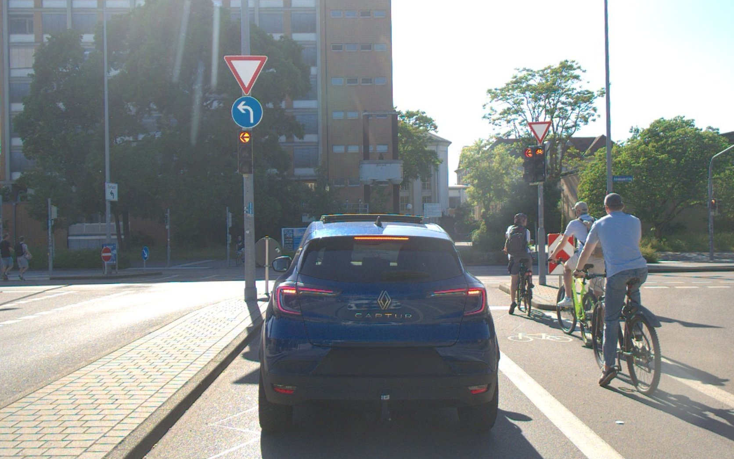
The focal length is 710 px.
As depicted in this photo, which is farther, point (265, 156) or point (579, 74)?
point (579, 74)

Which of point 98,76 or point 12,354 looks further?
point 98,76

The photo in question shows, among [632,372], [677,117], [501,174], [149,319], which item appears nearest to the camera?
[632,372]

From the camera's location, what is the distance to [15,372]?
7775 mm

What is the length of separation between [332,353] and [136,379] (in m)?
2.66

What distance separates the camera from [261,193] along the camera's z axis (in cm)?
5439

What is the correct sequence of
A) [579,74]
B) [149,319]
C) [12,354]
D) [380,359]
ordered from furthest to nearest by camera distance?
[579,74]
[149,319]
[12,354]
[380,359]

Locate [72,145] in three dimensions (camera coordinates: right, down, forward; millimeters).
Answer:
(-20249, -5487, 48984)

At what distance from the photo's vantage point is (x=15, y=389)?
22.7ft

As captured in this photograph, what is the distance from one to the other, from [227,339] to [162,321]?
10.3 ft

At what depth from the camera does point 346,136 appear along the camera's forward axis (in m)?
79.5

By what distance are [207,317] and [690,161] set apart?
123ft

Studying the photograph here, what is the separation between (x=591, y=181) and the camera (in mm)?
45545

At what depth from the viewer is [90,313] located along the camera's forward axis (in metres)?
13.6

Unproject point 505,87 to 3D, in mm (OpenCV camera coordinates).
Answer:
(13138, -12820, 66937)

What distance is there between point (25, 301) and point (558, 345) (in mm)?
13413

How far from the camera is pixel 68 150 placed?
49724 millimetres

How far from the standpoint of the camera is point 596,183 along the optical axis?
45.5 m

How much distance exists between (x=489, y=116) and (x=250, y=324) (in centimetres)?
6059

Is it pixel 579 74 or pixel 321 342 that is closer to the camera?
pixel 321 342

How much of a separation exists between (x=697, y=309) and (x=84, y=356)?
10.4 meters

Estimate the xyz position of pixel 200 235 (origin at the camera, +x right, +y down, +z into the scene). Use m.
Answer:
(-14.77, 0.51, 63.11)

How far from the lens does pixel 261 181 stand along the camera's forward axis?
5277cm
